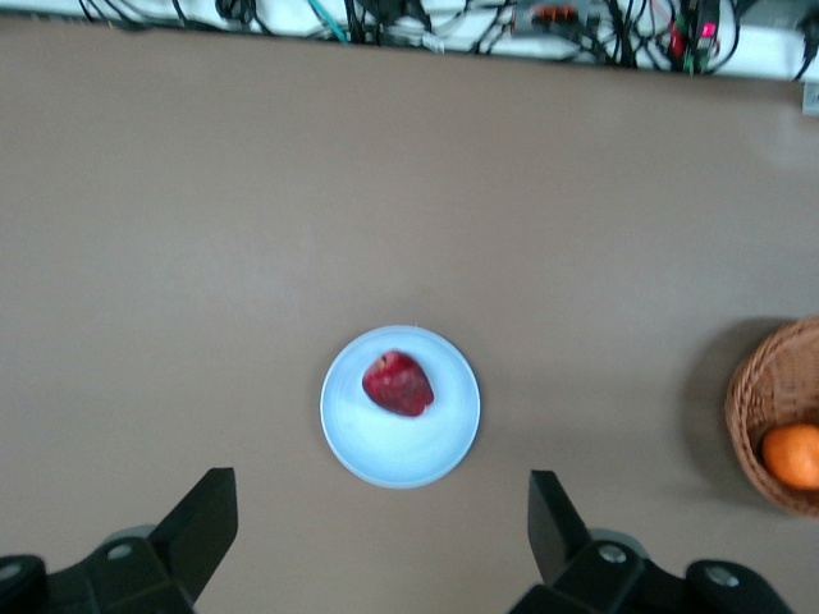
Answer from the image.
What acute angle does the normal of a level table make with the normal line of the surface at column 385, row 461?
16 deg.
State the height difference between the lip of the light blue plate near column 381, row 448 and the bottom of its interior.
0.6 inches.
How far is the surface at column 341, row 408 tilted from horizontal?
18 deg.
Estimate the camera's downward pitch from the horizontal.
88 deg.
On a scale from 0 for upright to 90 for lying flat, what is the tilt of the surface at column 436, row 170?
90 deg.
